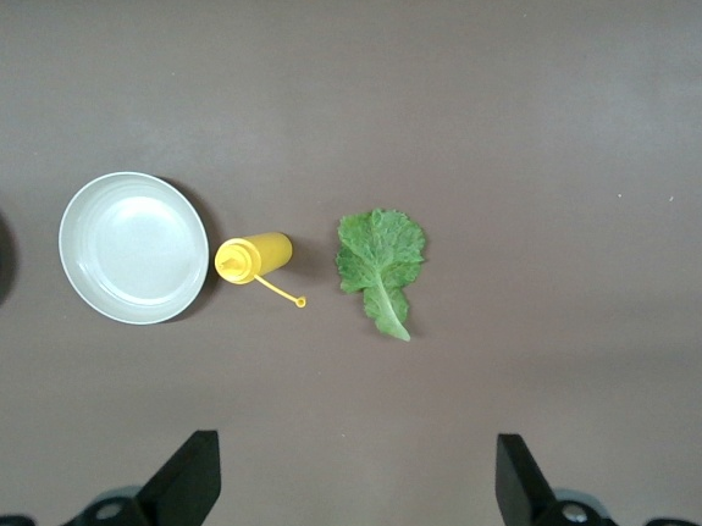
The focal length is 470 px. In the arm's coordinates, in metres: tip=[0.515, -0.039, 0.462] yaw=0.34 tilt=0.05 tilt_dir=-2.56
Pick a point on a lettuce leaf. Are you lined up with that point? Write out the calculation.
Lettuce leaf: at (381, 264)
Going straight down, the gripper lands at: (399, 273)
Gap right in the picture ≈ -0.023 m
Gap up in the picture ≈ 0.014 m
Picture right, in the arm's axes = (cos(yaw), sin(yaw)) = (cos(0.34), sin(0.34)) = (0.943, 0.333)
Picture up, in the arm's axes = (-sin(yaw), cos(yaw)) = (-0.333, 0.943)
Move = gap right × picture right + gap up × picture up = -0.023 × (0.943, 0.333) + 0.014 × (-0.333, 0.943) = (-0.026, 0.006) m
Goal = tip + move = (0.515, -0.039) + (-0.026, 0.006) = (0.489, -0.033) m
Distance to move = √((-0.026)² + 0.006²) = 0.027 m
Lined up (within 0.02 m)? 0.027 ≥ 0.02, so no
